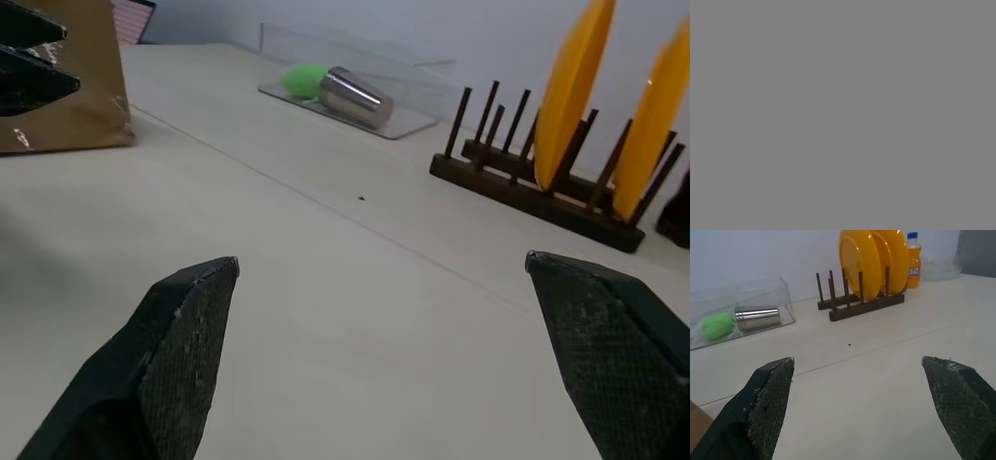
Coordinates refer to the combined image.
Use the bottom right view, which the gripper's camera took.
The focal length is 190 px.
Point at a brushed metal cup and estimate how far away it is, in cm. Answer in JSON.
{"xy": [757, 318], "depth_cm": 42.7}
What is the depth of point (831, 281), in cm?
47.5
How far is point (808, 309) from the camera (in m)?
0.529
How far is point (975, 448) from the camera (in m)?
0.063
